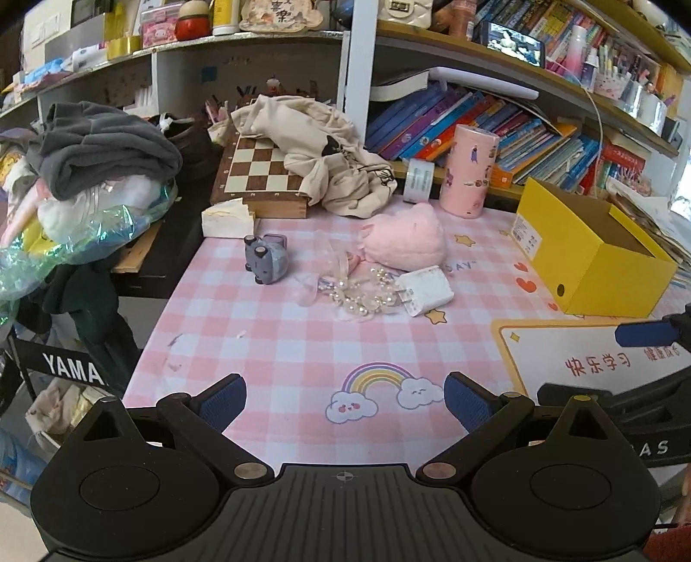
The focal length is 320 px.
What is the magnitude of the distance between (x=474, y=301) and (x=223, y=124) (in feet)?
2.04

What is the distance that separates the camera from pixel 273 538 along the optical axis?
0.135ft

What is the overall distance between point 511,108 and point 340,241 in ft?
1.71

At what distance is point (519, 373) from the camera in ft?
0.97

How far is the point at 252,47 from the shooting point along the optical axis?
62.8 centimetres

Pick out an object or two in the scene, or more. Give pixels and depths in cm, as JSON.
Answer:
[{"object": "pink checked tabletop", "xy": [277, 346], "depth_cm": 30.1}, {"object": "white charger", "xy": [426, 291], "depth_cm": 34.0}, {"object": "small grey toy", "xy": [266, 259], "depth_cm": 34.5}, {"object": "yellow box", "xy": [592, 263], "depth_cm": 32.3}, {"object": "pink plush", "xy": [406, 242], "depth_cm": 36.8}]

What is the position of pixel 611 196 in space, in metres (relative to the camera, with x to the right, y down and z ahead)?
(0.722, -0.277, 0.627)

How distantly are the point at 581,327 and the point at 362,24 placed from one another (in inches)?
23.01

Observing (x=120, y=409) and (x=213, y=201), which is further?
(x=213, y=201)

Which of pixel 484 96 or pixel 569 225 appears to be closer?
pixel 569 225

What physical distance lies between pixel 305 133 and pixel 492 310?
1.187 ft

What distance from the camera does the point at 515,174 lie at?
0.66 metres

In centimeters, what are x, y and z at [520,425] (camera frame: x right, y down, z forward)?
(4.7, 3.4, 7.3)

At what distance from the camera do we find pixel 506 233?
21.35 inches

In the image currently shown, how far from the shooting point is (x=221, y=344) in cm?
29.5

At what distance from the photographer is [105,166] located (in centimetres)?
29.1

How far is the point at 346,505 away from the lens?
51 millimetres

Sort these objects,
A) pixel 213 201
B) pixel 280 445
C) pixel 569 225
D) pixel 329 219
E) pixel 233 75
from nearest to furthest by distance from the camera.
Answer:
pixel 280 445
pixel 569 225
pixel 213 201
pixel 329 219
pixel 233 75
